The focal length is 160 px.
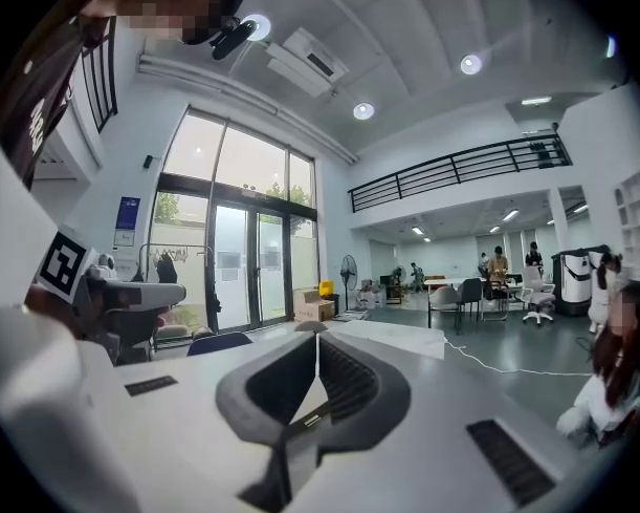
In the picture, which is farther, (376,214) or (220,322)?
(376,214)

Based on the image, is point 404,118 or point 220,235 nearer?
point 220,235

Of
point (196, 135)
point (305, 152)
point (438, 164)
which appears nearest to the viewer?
point (196, 135)

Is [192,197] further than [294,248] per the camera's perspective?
No

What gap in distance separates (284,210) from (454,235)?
6268 millimetres

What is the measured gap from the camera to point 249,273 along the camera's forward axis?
2.711 m

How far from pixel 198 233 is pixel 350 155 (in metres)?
4.536

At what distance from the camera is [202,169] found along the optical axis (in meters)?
2.202

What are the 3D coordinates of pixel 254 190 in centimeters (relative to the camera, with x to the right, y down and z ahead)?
(-130.8, -130.5, 283.4)

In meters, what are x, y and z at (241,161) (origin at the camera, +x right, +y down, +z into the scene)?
(-1.622, -1.960, 2.735)

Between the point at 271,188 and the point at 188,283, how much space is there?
8.131 ft

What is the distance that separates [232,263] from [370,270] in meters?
4.119

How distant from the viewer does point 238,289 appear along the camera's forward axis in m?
2.551

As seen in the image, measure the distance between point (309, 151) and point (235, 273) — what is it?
144.12 inches

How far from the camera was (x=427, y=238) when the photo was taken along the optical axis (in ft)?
17.543

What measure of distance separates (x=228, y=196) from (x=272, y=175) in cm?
123.6

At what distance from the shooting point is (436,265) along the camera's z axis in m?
5.584

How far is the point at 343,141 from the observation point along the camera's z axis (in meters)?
4.553

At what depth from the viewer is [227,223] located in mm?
2508

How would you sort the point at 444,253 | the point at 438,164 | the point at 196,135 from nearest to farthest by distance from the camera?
1. the point at 196,135
2. the point at 438,164
3. the point at 444,253

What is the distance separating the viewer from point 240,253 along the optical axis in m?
2.635

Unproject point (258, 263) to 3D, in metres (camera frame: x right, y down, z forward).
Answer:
(-1.163, 0.139, 2.836)

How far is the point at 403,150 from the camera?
3.390m
